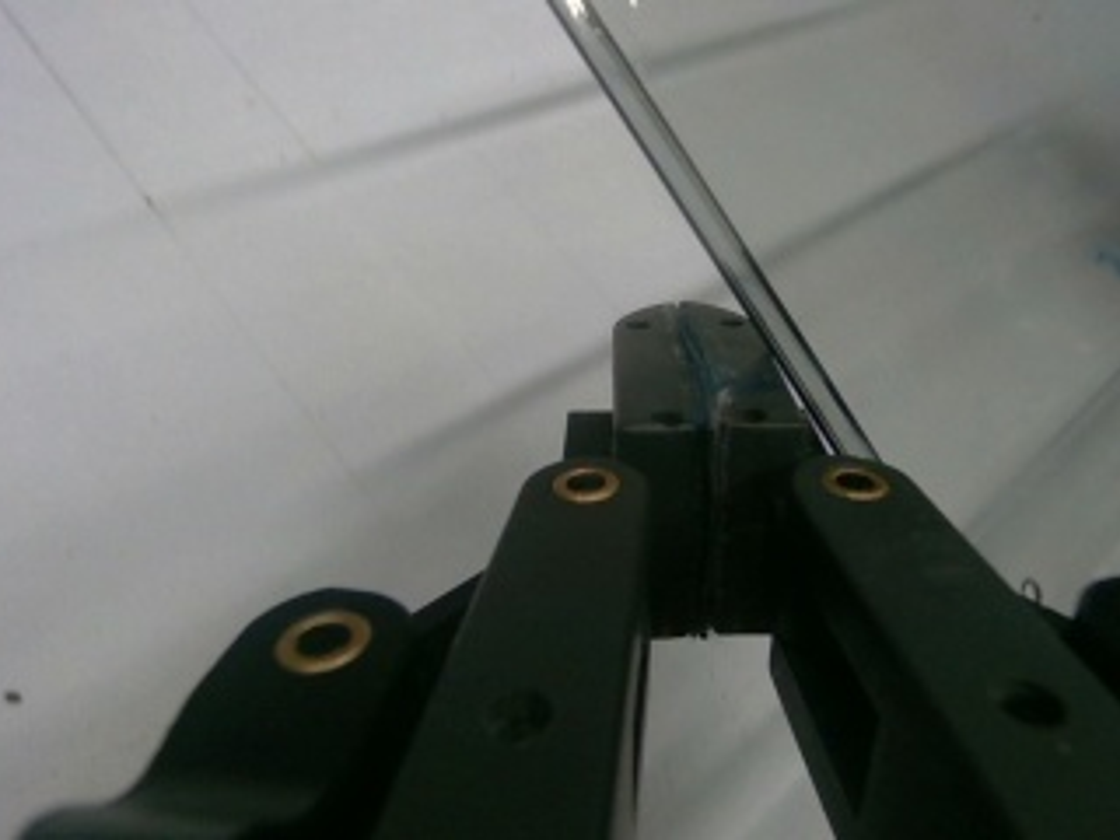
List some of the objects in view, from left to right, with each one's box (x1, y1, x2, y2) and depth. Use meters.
1. black plastic part: [24, 592, 420, 840]; 0.056 m
2. black plastic part: [371, 458, 648, 840]; 0.059 m
3. black plastic part: [612, 304, 819, 637]; 0.100 m

